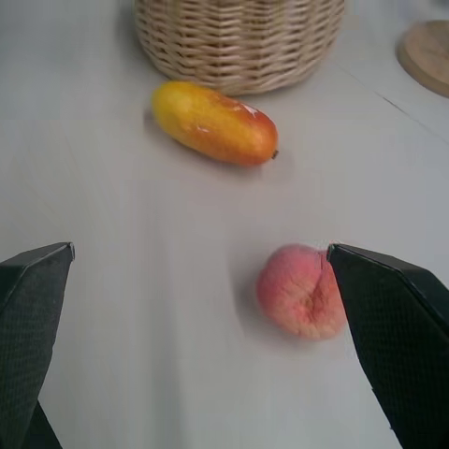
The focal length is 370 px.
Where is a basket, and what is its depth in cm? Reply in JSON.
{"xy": [241, 41], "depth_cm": 30.2}
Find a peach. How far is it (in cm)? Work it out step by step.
Location: (301, 291)
Endpoints: (284, 246), (311, 340)
Apparent span = √((311 − 284)² + (340 − 246)²) = 98 px
Actual span ≈ 5.6 cm
Distance = focal length × actual span / apparent span = 370 × 5.6 / 98 = 21.1 cm
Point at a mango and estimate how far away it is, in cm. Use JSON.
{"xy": [214, 123], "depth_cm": 27.7}
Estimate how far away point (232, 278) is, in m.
0.267
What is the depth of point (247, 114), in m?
0.280
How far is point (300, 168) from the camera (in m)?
0.319
